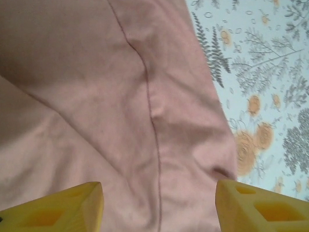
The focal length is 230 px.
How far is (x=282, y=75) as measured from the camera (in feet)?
0.927

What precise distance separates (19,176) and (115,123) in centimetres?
6.4

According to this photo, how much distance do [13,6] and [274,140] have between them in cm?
28.0

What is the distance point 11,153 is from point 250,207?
12.0cm

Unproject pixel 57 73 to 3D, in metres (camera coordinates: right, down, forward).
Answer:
(-0.060, -0.026, 0.139)

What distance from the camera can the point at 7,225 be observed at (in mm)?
62

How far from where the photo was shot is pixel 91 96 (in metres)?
0.147

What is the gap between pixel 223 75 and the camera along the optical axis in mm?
225

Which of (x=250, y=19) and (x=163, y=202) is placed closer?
(x=163, y=202)

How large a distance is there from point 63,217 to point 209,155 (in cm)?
13.8

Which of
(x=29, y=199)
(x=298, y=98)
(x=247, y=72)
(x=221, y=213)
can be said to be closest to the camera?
(x=221, y=213)

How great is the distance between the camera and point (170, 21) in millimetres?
178

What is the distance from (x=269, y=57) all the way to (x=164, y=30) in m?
0.163

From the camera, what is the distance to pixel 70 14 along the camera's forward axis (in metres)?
0.148

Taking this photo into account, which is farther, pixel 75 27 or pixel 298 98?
pixel 298 98

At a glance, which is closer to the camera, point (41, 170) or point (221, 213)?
point (221, 213)

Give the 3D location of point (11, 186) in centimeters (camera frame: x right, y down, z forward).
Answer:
(-7.9, 3.9, 12.6)

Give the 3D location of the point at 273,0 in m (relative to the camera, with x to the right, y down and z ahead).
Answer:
(0.151, -0.147, 0.278)

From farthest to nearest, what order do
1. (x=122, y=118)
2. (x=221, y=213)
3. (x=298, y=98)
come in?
(x=298, y=98) → (x=122, y=118) → (x=221, y=213)

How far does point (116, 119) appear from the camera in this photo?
15.5 centimetres

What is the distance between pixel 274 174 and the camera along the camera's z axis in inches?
10.48

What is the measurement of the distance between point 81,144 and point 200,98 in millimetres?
98

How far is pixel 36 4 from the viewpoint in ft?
0.443
